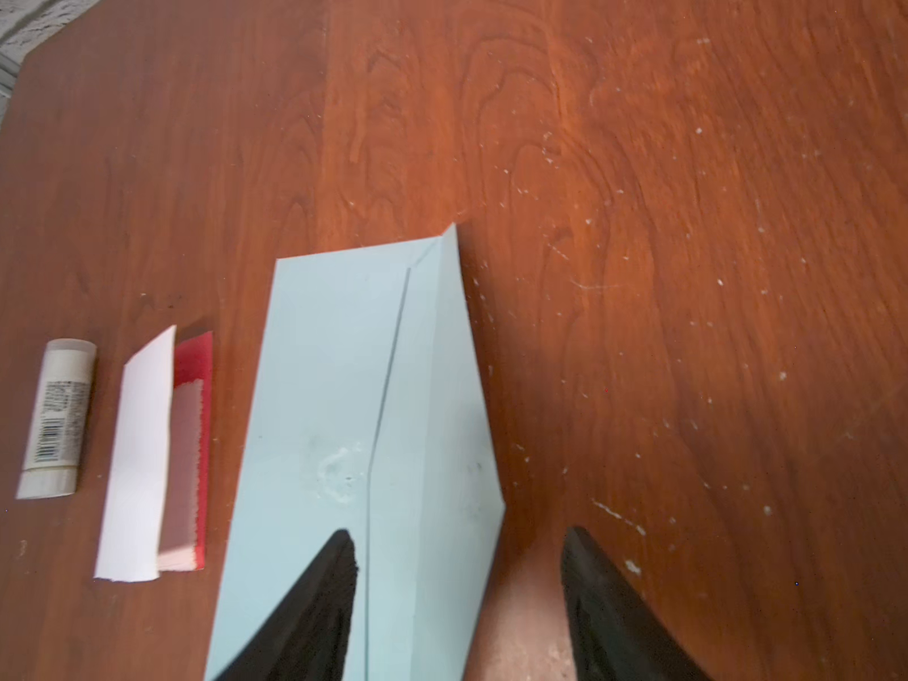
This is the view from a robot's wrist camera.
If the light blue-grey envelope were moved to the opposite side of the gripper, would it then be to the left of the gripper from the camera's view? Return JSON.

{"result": "no"}

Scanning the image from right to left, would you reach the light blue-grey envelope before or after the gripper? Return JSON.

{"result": "after"}

